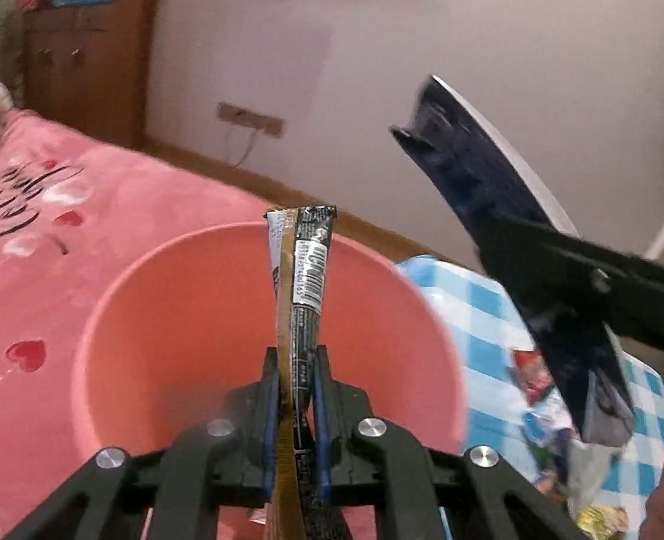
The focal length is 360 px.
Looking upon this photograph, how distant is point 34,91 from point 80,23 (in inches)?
25.39

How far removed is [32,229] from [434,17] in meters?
1.371

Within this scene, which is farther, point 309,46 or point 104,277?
point 309,46

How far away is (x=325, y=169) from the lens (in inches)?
61.19

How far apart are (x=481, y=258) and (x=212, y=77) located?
1717 mm

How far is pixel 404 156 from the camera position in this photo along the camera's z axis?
55.36 inches

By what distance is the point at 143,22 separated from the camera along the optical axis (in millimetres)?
1256

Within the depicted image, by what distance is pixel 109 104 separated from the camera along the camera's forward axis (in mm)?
1384

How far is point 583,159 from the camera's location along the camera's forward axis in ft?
3.726

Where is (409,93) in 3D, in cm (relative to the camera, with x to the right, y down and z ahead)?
(30.9, -67.2, 125.5)

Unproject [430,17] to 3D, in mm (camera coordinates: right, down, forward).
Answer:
(386, -913, 1049)

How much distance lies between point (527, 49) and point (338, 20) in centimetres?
72.9

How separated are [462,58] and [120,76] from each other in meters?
1.522

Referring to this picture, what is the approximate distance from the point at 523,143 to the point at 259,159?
1.170 meters

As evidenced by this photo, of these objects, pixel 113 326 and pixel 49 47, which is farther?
pixel 49 47

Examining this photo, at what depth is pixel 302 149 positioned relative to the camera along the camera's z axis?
1.530 m

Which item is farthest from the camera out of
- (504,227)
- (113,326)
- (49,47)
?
(49,47)

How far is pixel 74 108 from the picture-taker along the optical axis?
4.578ft

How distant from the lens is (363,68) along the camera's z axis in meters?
1.247

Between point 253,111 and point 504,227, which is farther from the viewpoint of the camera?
point 253,111

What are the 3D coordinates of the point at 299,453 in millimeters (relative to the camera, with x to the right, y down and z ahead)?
(-9, 54, 97)

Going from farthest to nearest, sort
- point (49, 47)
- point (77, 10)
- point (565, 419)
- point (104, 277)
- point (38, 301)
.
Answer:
point (49, 47)
point (77, 10)
point (104, 277)
point (38, 301)
point (565, 419)

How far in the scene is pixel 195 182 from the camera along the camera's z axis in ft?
2.269
